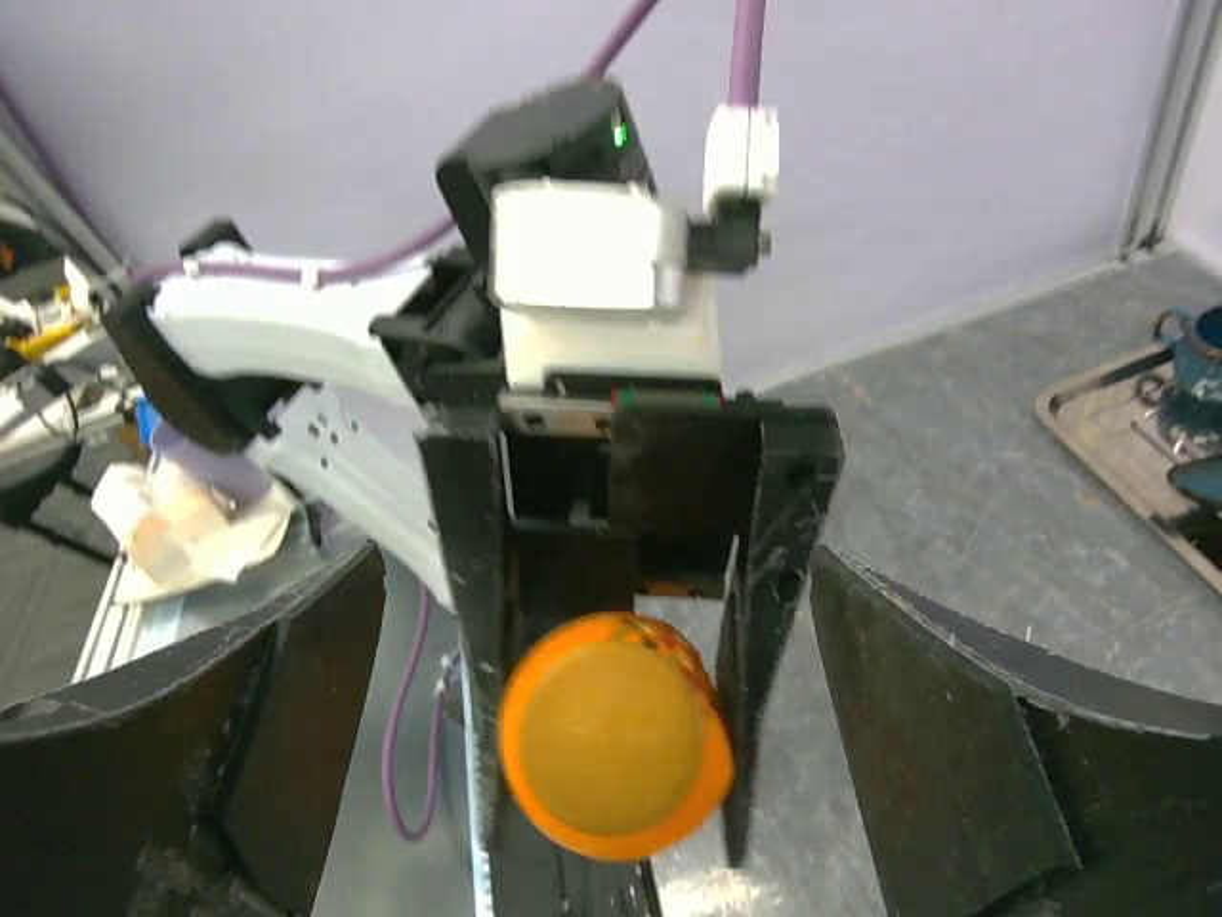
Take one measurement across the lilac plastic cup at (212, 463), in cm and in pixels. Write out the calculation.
Real size ≈ 14.4 cm
Edge pixels: (157, 424), (260, 497)
Size in pixels = √((260 − 157)² + (497 − 424)²) = 126 px
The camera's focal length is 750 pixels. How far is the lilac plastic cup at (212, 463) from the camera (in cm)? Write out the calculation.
Distance = focal length × real size / size in pixels = 750 × 14.4 / 126 = 85.7 cm
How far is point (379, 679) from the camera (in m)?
0.717
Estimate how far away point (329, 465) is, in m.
0.501
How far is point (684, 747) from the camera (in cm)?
15.5
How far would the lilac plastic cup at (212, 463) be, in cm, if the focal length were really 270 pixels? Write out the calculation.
Distance = focal length × real size / size in pixels = 270 × 14.4 / 126 = 30.9 cm
